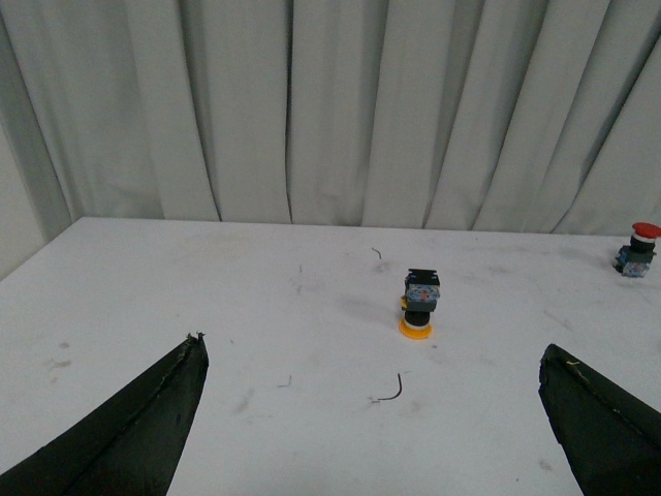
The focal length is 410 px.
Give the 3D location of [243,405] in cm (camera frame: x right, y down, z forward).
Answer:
(-8.4, 14.5, 39.1)

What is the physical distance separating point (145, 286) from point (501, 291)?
0.483 meters

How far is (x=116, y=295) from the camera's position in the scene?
530 millimetres

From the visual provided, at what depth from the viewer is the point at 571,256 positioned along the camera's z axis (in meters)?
0.656

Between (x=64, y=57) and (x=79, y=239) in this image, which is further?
(x=79, y=239)

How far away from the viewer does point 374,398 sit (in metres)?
0.404

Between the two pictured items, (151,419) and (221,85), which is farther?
(221,85)

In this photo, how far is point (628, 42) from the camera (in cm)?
52.0

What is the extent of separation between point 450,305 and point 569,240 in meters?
0.318

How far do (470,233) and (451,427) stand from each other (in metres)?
0.408

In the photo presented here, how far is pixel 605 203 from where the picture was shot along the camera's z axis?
67.3cm

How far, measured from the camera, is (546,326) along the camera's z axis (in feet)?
1.665

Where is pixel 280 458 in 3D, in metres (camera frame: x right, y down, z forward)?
(-0.043, 0.173, 0.347)

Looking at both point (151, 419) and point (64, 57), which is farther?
point (64, 57)

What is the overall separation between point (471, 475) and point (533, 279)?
34.5 cm

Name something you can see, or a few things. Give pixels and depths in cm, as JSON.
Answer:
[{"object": "yellow button", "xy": [417, 308], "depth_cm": 45.8}]

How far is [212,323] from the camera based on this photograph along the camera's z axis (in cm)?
48.8

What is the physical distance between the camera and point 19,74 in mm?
563
